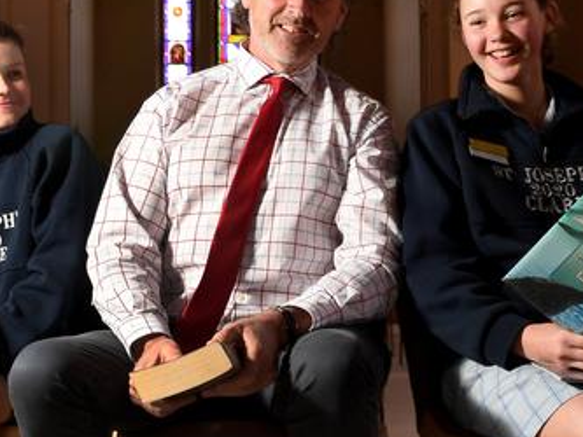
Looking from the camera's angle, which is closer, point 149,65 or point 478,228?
point 478,228

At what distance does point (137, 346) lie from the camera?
215cm

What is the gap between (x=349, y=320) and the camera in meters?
2.25

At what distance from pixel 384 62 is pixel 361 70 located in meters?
0.38

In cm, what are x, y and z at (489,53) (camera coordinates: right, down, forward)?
(40, -33, 244)

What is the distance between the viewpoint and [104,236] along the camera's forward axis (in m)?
2.34

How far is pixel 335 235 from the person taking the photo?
2.42m

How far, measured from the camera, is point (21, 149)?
8.53 feet

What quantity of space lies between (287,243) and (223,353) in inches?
19.4

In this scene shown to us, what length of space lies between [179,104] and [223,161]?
179 mm

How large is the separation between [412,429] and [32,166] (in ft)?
11.2

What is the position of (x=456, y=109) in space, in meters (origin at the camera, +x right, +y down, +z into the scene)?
(0.33, -0.22, 2.43)

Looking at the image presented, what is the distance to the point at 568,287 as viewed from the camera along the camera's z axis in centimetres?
201

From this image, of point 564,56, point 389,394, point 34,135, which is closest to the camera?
point 34,135

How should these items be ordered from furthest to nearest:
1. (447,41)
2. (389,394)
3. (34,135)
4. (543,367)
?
(447,41) > (389,394) > (34,135) > (543,367)

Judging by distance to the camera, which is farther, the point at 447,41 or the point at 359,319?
the point at 447,41

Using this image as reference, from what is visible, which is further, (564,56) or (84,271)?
(564,56)

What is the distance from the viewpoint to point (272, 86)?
2488 mm

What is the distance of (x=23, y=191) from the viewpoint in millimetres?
2525

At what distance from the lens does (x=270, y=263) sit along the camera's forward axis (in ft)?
7.68

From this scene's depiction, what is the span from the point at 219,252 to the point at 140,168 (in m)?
0.26

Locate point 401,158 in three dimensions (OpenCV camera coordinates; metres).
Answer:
(0.23, -0.12, 2.48)

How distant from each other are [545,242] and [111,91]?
657 inches
